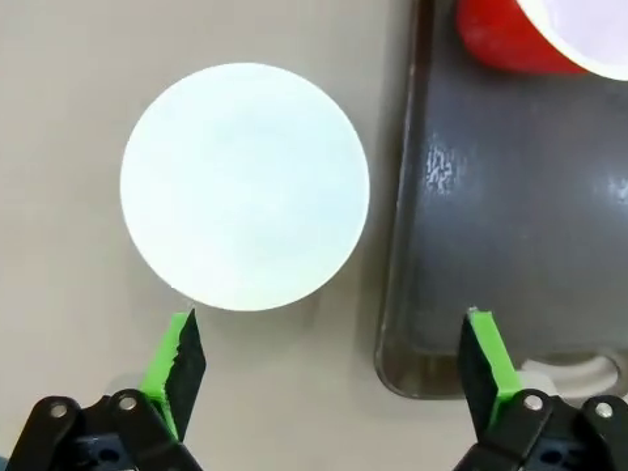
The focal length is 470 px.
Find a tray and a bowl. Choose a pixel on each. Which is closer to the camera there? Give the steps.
Tray: pixel (554, 224), depth ~ 27.4 cm
Bowl: pixel (244, 186), depth ~ 22.3 cm
Depths: 22.3 < 27.4
Closer: bowl
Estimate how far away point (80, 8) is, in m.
0.241
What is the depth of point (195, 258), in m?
0.216
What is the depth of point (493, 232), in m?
0.272
